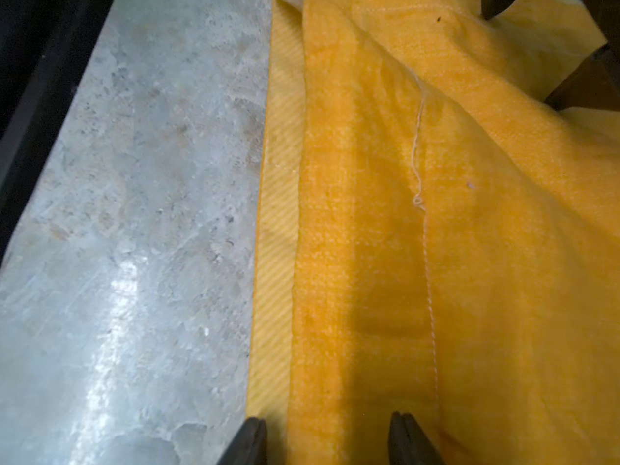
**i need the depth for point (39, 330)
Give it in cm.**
10.3cm

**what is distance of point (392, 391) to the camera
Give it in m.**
0.099m

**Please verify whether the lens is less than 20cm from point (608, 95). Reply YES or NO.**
YES

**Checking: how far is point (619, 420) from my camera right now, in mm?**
109mm

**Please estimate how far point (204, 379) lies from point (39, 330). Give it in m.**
0.052m

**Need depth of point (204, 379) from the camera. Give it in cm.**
10.6cm

